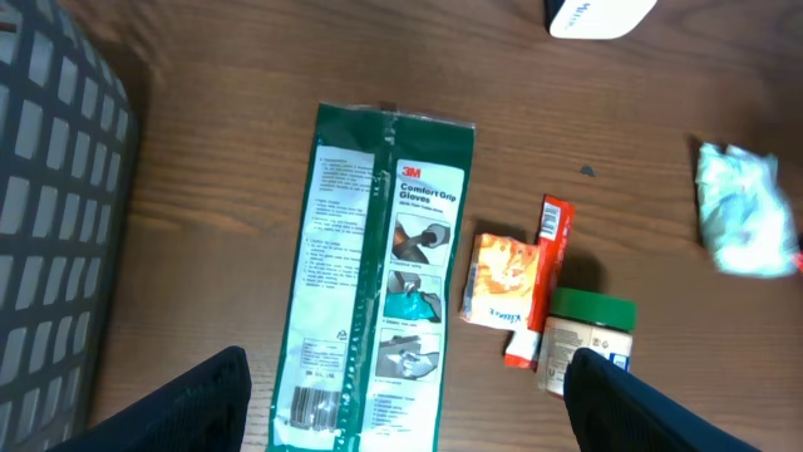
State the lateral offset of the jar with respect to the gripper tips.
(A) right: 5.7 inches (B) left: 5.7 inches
A
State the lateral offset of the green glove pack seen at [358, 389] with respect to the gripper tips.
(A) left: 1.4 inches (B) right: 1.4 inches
A
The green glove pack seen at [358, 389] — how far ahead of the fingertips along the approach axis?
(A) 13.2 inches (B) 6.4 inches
B
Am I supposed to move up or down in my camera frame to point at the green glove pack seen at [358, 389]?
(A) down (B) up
A
